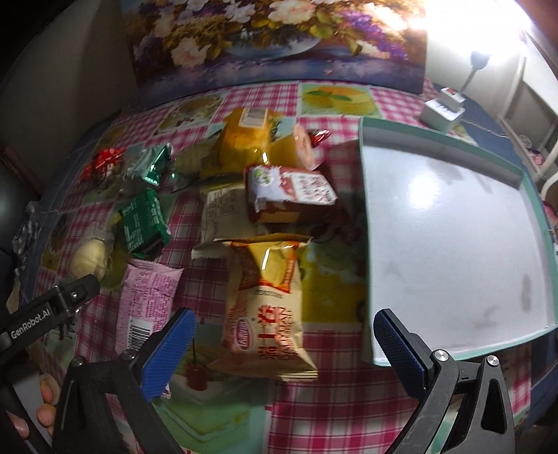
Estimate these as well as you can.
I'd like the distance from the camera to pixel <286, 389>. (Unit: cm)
about 12.4 cm
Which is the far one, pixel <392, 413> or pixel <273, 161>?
pixel <273, 161>
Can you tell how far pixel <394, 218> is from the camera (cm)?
about 16.7 cm
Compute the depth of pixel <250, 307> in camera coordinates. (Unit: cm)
about 11.4 cm
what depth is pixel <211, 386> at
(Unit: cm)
about 12.8 cm
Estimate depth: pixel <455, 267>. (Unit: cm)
about 14.2 cm
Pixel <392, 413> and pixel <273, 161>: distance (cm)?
about 22.7 cm
